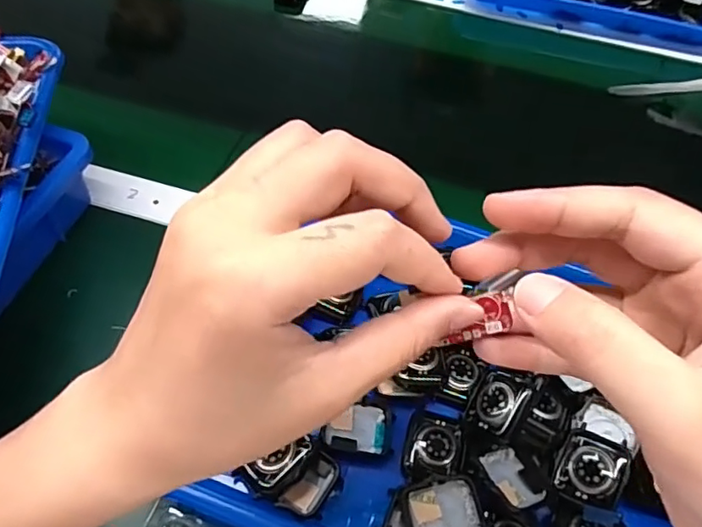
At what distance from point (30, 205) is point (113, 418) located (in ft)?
0.875

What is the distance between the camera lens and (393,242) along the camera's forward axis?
144mm

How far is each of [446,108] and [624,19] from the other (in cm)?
49.5

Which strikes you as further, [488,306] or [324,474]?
[324,474]

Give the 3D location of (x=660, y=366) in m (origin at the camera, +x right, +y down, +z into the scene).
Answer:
(0.077, 0.026, 0.137)

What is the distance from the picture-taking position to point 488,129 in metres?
1.101

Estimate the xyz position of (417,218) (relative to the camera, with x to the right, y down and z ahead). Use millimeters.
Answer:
(21, -14, 171)

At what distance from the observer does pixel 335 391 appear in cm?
16.0

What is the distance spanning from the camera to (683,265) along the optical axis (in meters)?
0.154

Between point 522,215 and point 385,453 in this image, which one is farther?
point 385,453

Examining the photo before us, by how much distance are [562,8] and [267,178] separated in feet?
2.163

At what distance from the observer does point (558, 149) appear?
1064 mm

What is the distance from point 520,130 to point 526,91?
0.244 ft

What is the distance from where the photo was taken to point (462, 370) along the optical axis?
354mm

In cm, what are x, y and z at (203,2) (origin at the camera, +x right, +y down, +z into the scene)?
(-39.3, -69.4, 145.8)

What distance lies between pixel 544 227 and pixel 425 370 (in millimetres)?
190

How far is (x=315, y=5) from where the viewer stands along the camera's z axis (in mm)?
1415

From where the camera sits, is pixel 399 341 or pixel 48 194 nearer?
pixel 399 341

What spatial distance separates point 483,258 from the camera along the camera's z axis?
0.588 feet

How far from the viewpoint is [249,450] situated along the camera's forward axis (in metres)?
0.164

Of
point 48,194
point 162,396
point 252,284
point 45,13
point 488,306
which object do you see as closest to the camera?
point 252,284

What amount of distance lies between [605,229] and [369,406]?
0.216 metres

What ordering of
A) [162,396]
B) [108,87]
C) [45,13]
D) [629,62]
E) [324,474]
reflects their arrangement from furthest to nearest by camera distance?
[108,87], [45,13], [629,62], [324,474], [162,396]
